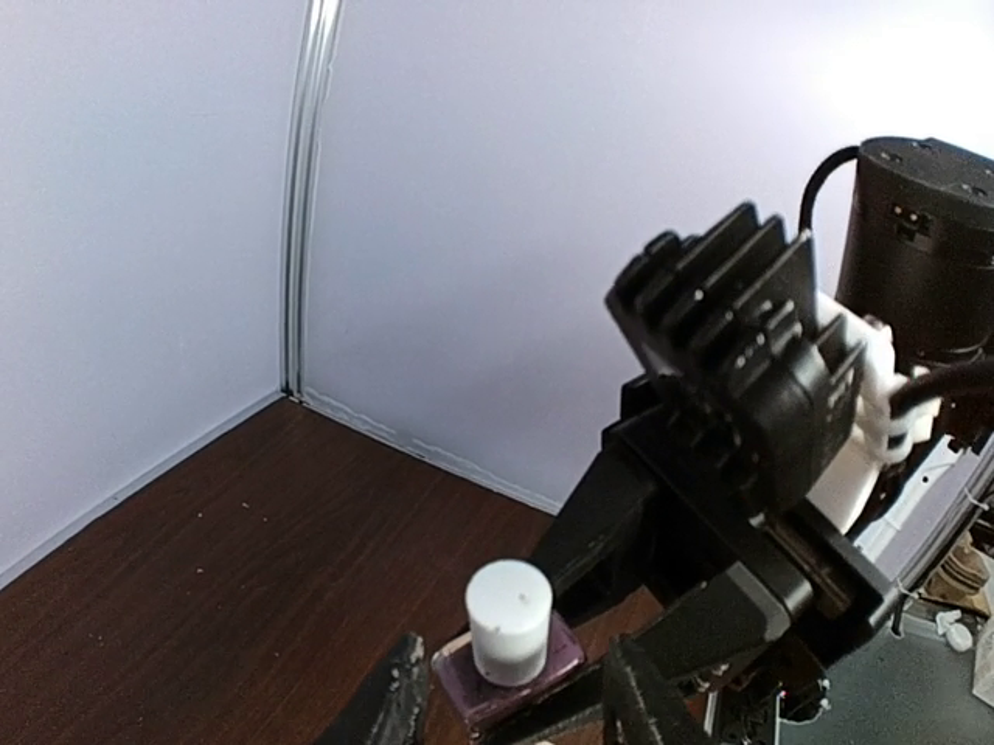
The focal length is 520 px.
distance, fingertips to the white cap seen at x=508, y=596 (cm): 1.6
